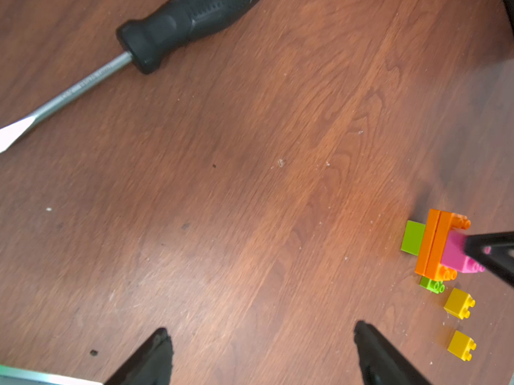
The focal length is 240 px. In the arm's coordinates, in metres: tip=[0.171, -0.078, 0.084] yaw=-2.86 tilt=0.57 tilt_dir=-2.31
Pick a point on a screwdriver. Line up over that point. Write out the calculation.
Screwdriver: at (187, 14)
Where the gripper would land: (209, 252)
Offset right in the picture ≈ -0.011 m
Offset up in the picture ≈ 0.126 m
Picture right, in the arm's axes = (cos(yaw), sin(yaw)) = (cos(-2.86), sin(-2.86)) = (-0.961, -0.278)
Picture up, in the arm's axes = (-sin(yaw), cos(yaw)) = (0.278, -0.961)
Move = offset right * picture right + offset up * picture up = -0.011 * (-0.961, -0.278) + 0.126 * (0.278, -0.961) = (0.046, -0.118) m
New position = tip + move = (0.171, -0.078) + (0.046, -0.118) = (0.217, -0.196) m
Distance to move = sqrt(0.046^2 + (-0.118)^2) = 0.127 m
Lined up before moving (within 0.02 m)? 0.127 >= 0.02, so no
